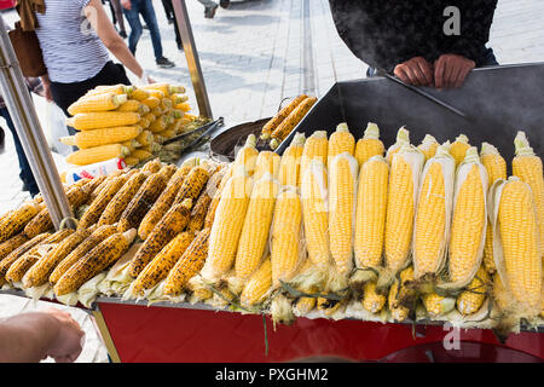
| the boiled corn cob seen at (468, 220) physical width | 45 millimetres |
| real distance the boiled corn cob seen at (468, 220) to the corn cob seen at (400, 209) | 90 millimetres |
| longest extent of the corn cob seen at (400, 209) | 195 millimetres |
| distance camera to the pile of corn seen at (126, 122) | 1370 millimetres |
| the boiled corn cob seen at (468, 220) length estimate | 187 millimetres |
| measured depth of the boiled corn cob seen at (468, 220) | 761 millimetres |
